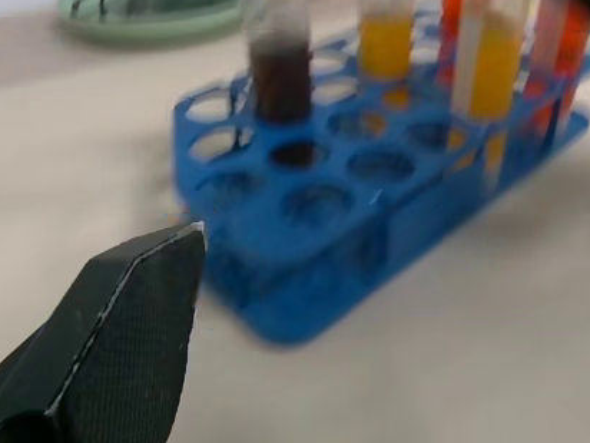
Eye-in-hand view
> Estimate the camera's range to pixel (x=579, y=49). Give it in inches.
10.9 in or so.
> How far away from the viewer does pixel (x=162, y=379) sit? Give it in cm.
Looks like 8.3 cm.
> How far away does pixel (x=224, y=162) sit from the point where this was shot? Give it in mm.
About 244 mm.
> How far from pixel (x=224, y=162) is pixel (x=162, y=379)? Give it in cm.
Close to 16.8 cm.
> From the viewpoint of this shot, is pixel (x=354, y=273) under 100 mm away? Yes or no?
No.
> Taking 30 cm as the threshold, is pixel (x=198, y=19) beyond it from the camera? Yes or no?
Yes.
